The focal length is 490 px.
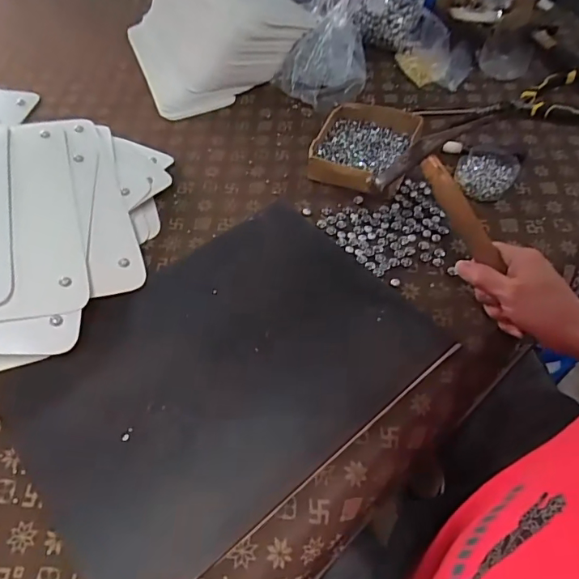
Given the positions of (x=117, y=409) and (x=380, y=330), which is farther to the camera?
(x=380, y=330)

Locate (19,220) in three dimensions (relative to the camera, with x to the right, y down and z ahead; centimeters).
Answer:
(-28.9, -7.3, 52.4)

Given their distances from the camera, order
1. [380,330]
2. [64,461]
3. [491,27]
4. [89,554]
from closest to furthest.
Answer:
[89,554], [64,461], [380,330], [491,27]

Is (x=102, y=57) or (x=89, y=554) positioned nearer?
(x=89, y=554)

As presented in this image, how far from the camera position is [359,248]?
1.941ft

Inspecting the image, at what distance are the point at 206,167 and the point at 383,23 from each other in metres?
0.398

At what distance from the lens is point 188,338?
522 mm

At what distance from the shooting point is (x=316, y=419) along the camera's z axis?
1.562ft

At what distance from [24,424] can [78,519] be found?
0.112 meters

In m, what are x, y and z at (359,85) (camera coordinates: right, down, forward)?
(0.110, -0.321, 0.766)

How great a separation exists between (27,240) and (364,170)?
412 millimetres

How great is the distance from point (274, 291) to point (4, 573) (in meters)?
0.354

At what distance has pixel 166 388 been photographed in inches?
19.39

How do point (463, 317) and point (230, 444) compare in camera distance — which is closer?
point (230, 444)

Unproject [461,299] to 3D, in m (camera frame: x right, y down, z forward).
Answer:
(0.192, 0.011, 0.545)

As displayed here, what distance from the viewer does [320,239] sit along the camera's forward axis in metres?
0.609

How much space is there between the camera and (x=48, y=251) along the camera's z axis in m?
0.515

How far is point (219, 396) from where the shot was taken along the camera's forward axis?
49.2 cm

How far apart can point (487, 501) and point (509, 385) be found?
0.788 ft

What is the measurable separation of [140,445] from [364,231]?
1.156 feet

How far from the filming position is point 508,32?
830mm

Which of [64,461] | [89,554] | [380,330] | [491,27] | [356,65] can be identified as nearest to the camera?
[89,554]

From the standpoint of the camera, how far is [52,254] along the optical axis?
51.6cm
